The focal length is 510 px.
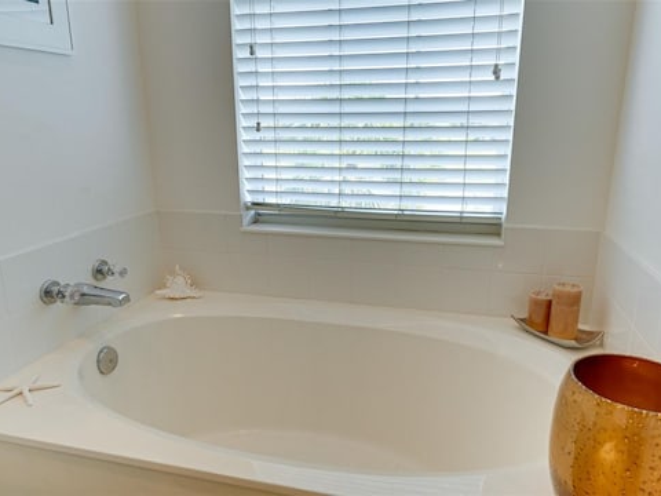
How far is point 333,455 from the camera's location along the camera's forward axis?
177 centimetres

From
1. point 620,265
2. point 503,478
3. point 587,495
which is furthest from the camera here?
point 620,265

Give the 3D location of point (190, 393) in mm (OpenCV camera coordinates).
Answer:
(-509, 529, 1841)

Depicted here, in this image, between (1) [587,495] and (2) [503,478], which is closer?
(1) [587,495]

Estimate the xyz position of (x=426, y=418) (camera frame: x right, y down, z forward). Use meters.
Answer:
(0.32, 0.57, 1.71)

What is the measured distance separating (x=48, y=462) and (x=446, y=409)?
1.15 meters

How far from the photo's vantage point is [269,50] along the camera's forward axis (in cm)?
177

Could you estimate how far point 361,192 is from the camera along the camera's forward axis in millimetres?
1822

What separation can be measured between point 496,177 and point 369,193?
43cm

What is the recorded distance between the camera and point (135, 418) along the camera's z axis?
1667mm

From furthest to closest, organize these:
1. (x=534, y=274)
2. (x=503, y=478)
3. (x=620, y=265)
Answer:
(x=534, y=274)
(x=620, y=265)
(x=503, y=478)

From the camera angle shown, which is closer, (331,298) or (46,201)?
(46,201)

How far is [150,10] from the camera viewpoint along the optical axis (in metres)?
1.80

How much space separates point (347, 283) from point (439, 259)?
1.14 feet

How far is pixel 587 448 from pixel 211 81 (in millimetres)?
1596

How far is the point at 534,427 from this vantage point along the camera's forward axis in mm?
1392

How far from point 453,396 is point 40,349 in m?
1.28

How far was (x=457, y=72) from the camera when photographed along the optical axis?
1613 mm

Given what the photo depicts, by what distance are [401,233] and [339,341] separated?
44 cm

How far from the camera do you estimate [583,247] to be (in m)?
1.63

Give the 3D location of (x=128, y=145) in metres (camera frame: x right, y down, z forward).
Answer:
(-0.72, -0.37, 1.81)

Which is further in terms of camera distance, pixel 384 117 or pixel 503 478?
pixel 384 117

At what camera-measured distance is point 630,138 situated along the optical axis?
140 cm
